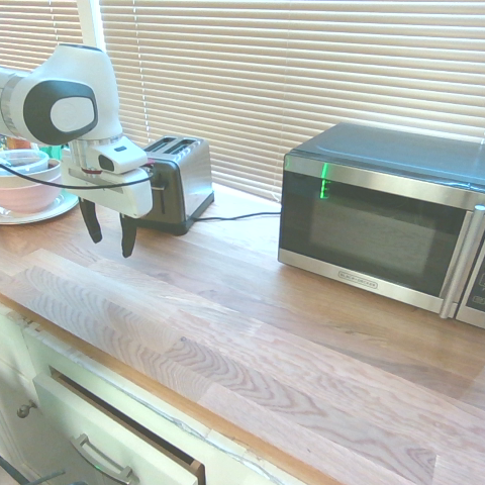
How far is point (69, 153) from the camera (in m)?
0.705
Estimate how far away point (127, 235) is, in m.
0.705
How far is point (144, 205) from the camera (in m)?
0.654
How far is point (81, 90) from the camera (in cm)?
54.4
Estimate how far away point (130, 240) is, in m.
0.719
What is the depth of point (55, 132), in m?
0.531
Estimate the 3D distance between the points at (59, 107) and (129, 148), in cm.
13.9
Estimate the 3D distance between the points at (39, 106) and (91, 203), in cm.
25.0
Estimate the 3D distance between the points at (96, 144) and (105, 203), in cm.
10.8
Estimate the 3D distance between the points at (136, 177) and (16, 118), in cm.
18.0
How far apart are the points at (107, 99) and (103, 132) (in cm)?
5.0
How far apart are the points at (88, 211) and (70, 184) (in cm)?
5.7
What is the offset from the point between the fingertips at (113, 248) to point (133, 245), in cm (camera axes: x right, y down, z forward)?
4.7, -0.6, -3.0
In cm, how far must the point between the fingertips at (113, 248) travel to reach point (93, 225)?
5.6
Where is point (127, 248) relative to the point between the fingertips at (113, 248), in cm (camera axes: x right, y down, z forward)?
3.9, -0.1, -4.1
